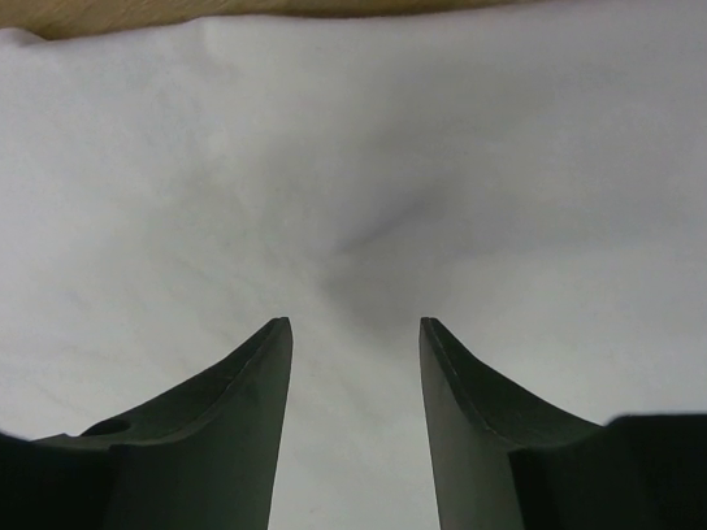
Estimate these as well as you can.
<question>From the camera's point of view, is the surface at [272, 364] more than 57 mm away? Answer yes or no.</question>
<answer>Yes.</answer>
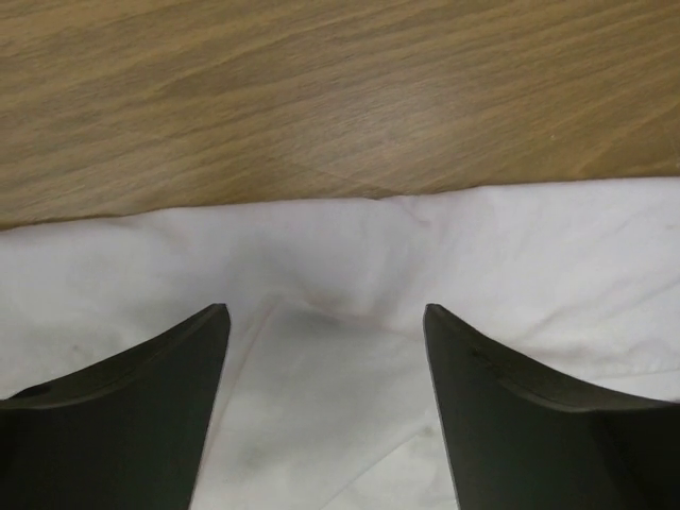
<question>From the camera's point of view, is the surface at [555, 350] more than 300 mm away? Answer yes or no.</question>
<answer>No.</answer>
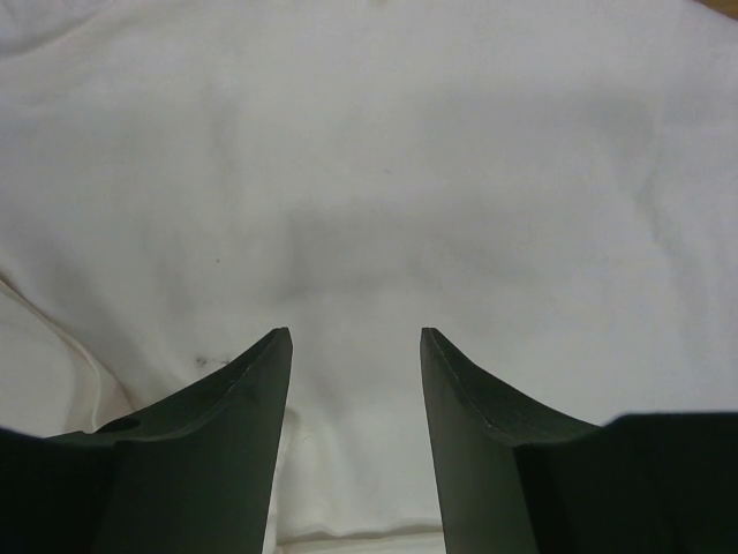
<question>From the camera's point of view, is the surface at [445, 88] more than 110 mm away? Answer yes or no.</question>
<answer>Yes.</answer>
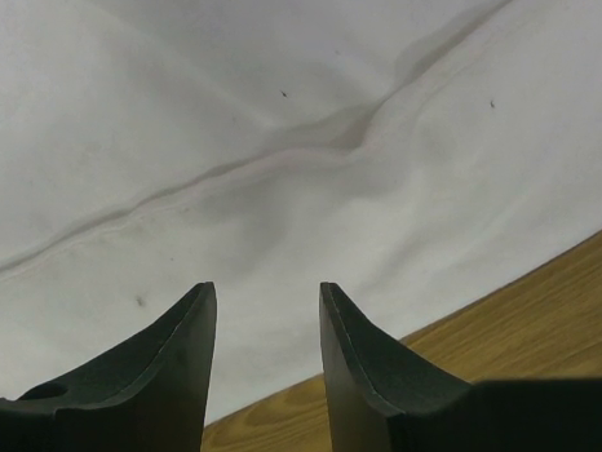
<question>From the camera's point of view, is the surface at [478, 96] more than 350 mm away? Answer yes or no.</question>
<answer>No.</answer>
